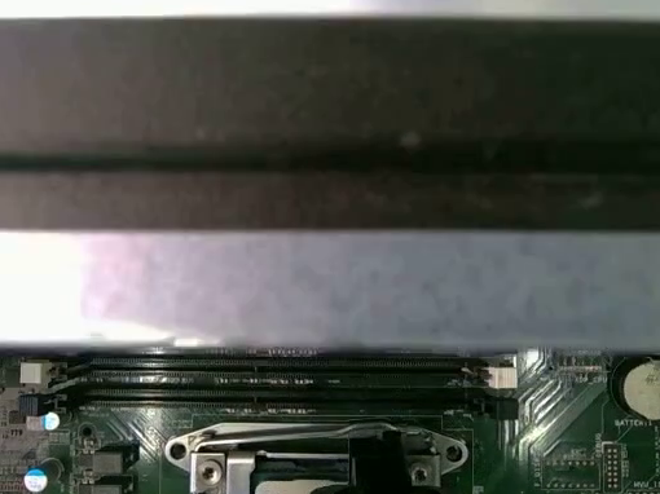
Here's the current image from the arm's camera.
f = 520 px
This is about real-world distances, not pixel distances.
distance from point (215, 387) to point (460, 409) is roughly 3.3 inches
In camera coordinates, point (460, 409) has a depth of 6.8 inches.
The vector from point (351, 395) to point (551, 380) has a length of 2.7 inches.
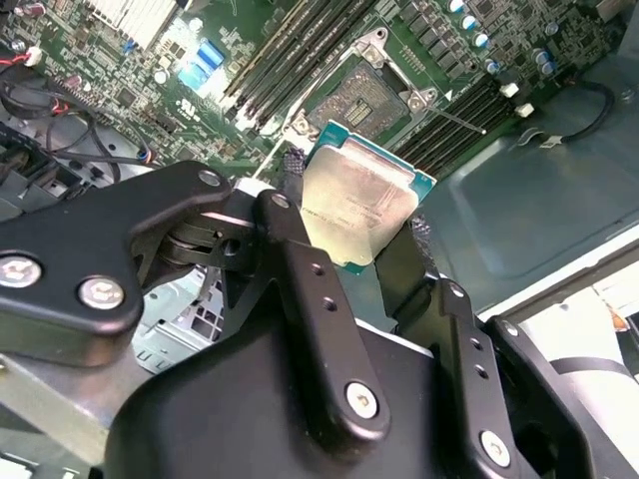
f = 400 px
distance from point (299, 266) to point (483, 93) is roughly 10.1 inches
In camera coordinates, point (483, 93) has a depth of 11.1 inches.
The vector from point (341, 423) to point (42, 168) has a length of 11.4 inches.
